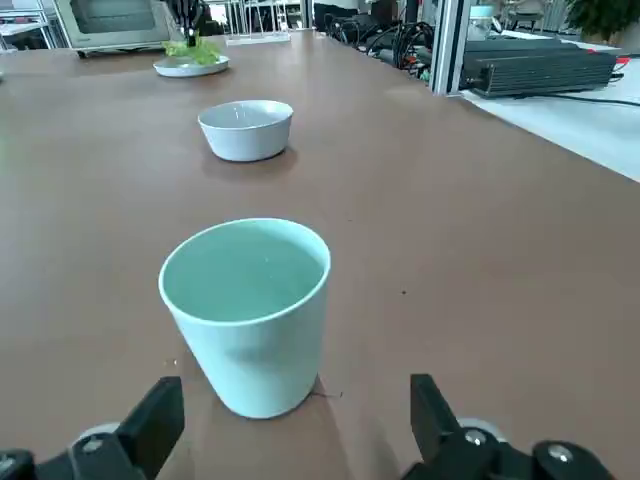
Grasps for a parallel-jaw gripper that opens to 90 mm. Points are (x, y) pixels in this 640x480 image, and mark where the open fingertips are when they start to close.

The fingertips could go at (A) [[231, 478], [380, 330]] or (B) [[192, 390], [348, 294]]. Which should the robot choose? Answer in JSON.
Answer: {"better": "B", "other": "slips"}

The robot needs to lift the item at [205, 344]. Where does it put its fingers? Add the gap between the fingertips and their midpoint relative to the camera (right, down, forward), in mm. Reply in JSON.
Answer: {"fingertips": [[158, 329], [341, 291]], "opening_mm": 90, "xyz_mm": [-33, 33, 190]}

